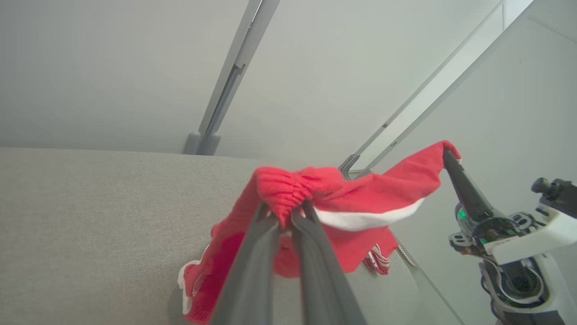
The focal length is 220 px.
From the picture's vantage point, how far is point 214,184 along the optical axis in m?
0.440

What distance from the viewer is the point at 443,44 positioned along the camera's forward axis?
1033 mm

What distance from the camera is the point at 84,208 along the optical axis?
11.13 inches

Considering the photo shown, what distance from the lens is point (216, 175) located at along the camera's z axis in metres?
0.462

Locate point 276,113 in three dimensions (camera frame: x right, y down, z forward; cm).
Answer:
(-4.3, -22.7, 85.8)

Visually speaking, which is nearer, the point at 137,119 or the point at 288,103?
the point at 137,119

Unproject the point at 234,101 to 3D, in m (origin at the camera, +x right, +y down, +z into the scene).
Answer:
(-0.176, -0.233, 0.727)

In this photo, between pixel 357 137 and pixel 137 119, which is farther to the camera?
pixel 357 137

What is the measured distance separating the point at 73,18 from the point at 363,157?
1.343 meters

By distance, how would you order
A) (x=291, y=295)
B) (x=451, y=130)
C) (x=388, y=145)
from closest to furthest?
(x=291, y=295) < (x=451, y=130) < (x=388, y=145)

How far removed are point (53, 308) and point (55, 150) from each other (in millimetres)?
248

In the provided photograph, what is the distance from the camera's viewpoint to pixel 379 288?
490mm

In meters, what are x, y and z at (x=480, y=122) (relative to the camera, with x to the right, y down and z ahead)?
(0.836, -0.215, 0.928)

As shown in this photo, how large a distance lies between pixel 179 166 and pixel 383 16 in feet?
2.719

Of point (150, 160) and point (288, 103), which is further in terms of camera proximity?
point (288, 103)

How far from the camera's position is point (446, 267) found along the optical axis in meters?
1.037

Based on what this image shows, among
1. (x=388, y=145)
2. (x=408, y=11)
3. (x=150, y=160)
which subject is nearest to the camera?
(x=150, y=160)

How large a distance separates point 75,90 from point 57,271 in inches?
17.33

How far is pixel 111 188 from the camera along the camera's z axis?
32.3 cm

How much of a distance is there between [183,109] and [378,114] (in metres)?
1.016

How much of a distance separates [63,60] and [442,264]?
151.6 centimetres

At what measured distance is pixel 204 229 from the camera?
0.352 m

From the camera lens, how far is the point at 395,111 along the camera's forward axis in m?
1.279
